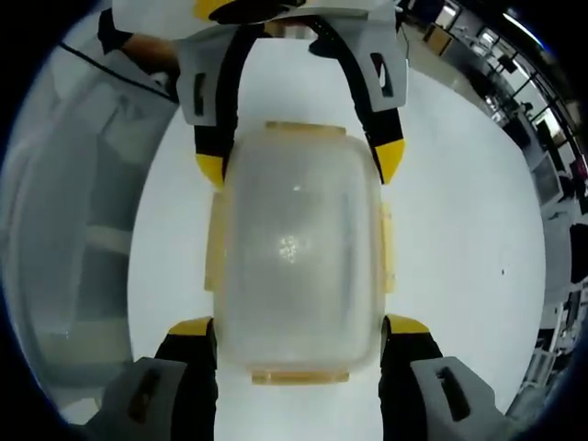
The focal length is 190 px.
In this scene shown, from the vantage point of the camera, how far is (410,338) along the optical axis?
68 millimetres

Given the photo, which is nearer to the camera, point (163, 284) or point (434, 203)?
point (163, 284)

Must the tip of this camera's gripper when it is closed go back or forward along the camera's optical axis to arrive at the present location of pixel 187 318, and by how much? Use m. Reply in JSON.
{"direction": "forward", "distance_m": 0.026}

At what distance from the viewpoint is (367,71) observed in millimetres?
61

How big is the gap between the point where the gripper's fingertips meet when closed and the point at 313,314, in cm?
1.7

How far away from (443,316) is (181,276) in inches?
12.00

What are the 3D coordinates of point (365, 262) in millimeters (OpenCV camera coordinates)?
(44, 24, 119)

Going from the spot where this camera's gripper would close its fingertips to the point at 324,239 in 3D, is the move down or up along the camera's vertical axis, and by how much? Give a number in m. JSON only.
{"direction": "up", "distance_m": 0.047}

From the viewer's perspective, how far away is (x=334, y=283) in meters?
0.12

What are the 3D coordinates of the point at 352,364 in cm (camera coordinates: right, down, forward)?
(3.6, 9.1, 10.1)

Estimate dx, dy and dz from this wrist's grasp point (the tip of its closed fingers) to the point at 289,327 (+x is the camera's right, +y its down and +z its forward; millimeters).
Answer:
(-16, 7, -19)

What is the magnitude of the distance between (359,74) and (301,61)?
0.30m

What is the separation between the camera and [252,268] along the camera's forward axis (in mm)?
116

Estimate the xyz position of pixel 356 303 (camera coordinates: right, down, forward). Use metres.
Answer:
(0.037, 0.049, 0.112)

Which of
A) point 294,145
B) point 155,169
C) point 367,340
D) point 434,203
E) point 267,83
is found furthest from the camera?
point 267,83

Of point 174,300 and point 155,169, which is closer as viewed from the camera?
point 174,300

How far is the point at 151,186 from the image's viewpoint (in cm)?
18.0

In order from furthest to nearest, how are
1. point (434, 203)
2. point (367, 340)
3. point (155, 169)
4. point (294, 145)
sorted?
point (434, 203), point (155, 169), point (294, 145), point (367, 340)

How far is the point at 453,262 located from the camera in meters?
0.19

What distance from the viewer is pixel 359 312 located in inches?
4.35

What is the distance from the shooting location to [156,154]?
0.19 m

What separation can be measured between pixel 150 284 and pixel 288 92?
30.0cm

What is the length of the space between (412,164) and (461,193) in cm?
10.8

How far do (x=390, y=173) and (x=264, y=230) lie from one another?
0.296ft

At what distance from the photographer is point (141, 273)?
0.16 meters

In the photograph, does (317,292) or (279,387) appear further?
(279,387)

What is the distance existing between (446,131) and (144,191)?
489mm
